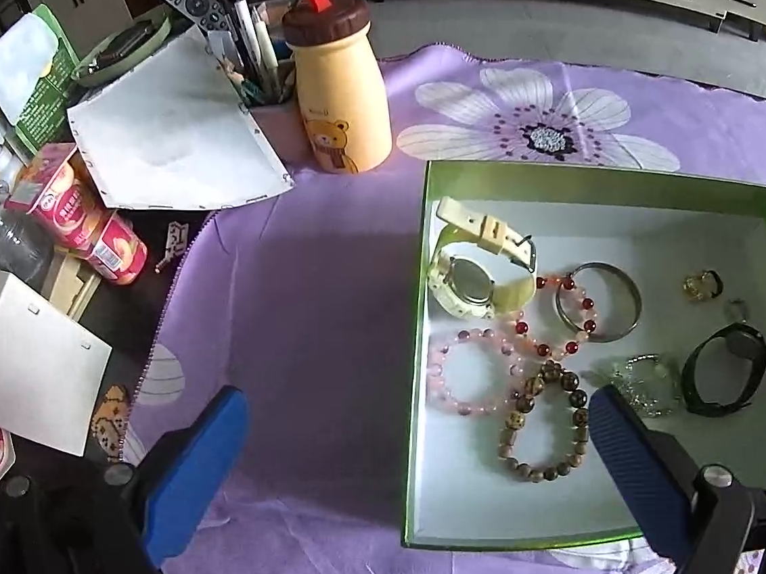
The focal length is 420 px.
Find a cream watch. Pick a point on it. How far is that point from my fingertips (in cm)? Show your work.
Where the fingertips would meet: pixel (415, 378), depth ≈ 13.1 cm
Cream watch: pixel (459, 284), depth ≈ 24.6 cm
Forward = object depth - fingertip depth = 24.6 - 13.1 = 11.5 cm
Right of the fingertips ≈ 2.6 cm
Down from the fingertips ≈ -2.6 cm
Total distance = sqrt(forward^2 + right^2 + down^2) = sqrt(11.5^2 + 2.6^2 + (-2.6)^2) = 12.1 cm
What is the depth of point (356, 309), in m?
0.272
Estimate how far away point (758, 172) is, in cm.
32.5
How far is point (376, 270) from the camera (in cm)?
28.7
